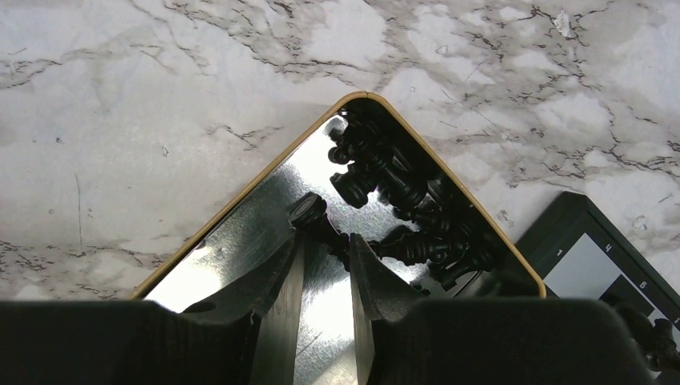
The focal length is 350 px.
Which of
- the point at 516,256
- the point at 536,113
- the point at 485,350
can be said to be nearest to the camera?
the point at 485,350

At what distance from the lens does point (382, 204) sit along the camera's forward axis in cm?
17.2

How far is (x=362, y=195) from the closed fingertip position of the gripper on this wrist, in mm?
27

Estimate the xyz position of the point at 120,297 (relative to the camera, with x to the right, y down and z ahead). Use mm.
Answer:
(-104, 47, 161)

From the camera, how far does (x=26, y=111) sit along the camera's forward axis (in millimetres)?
147

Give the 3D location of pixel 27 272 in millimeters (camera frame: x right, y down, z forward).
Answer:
(-142, 34, 155)

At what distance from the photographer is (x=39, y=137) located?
149 millimetres

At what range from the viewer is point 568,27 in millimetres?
177

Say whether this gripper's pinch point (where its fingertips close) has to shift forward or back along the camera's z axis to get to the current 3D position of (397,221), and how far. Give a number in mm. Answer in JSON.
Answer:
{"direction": "forward", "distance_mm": 25}

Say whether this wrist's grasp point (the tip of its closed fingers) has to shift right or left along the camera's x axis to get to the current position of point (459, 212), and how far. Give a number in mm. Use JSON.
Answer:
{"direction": "right", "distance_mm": 60}

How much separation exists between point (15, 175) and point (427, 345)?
0.191 m

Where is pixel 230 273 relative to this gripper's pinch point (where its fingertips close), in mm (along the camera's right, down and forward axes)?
(-46, 18, 16)

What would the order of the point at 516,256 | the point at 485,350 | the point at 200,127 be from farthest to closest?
the point at 200,127
the point at 516,256
the point at 485,350

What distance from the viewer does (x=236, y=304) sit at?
0.074 metres

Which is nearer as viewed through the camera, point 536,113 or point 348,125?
point 348,125

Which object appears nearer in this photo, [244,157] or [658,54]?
[244,157]

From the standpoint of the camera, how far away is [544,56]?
17.7 cm

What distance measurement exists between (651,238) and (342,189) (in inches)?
7.32

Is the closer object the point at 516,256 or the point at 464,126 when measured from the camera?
the point at 516,256

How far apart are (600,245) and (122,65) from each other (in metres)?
0.244

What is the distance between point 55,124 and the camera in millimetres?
149

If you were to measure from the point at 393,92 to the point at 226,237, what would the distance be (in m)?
0.105

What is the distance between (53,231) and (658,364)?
0.306 meters

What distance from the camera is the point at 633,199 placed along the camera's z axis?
0.641 ft

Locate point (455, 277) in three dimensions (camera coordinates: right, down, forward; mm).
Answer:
(55, 39, 170)

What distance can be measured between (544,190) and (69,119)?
232 mm

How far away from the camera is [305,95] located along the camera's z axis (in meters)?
0.162
